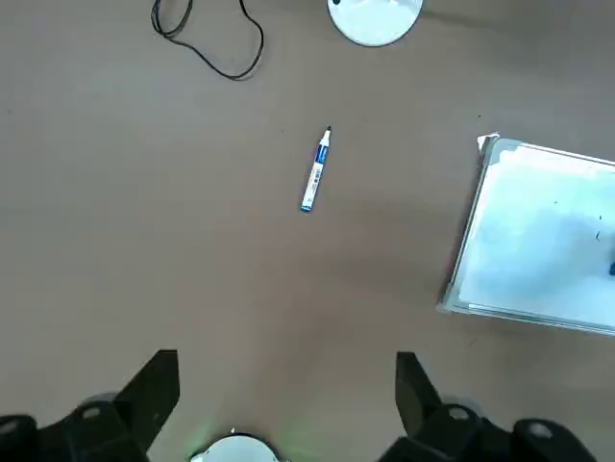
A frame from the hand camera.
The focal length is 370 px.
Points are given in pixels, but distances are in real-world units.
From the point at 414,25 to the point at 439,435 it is 60.1 centimetres.
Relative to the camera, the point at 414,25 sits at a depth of 55.1 centimetres.
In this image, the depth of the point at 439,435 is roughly 8.7 centimetres.
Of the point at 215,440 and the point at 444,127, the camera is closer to the point at 444,127.
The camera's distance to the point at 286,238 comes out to 61.6 centimetres.
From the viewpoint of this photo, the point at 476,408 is 70.4 centimetres away.
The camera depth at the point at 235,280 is 62.8 centimetres.
